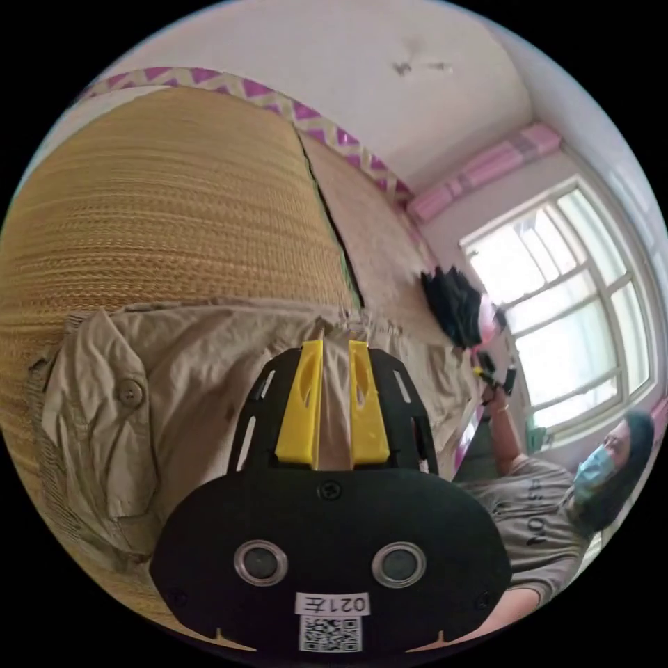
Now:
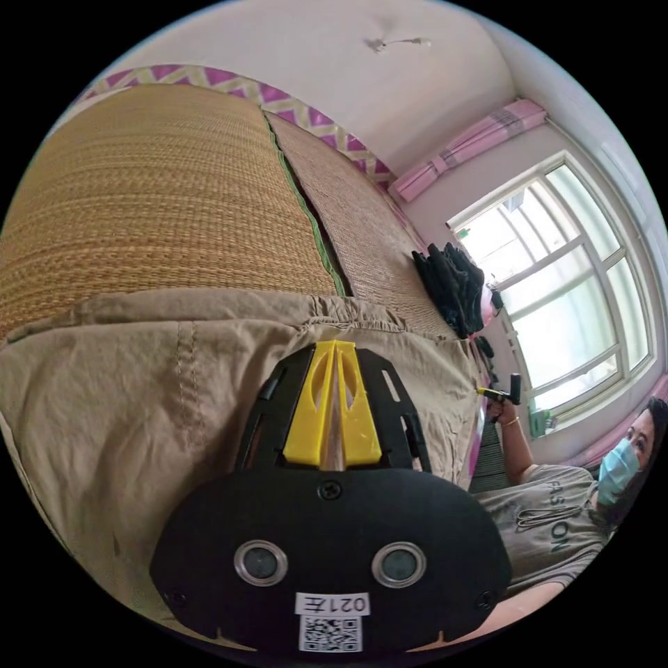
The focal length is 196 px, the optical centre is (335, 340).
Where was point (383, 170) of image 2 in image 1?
[402, 190]
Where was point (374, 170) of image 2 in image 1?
[394, 189]
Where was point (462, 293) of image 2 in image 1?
[461, 311]
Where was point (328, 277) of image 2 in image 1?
[349, 294]
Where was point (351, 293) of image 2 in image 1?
[363, 306]
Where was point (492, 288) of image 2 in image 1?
[498, 307]
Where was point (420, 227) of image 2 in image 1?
[434, 246]
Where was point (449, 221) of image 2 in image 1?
[461, 242]
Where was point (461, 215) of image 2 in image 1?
[473, 236]
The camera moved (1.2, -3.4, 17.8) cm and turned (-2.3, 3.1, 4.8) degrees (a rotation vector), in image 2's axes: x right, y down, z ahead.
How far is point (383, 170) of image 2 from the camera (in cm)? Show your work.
In image 1: (402, 190)
Lens distortion: too large to triangulate
Depth by eye ≈ 209.8 cm
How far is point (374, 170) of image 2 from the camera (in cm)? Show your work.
In image 1: (394, 189)
Lens distortion: too large to triangulate
Depth by eye ≈ 206.9 cm
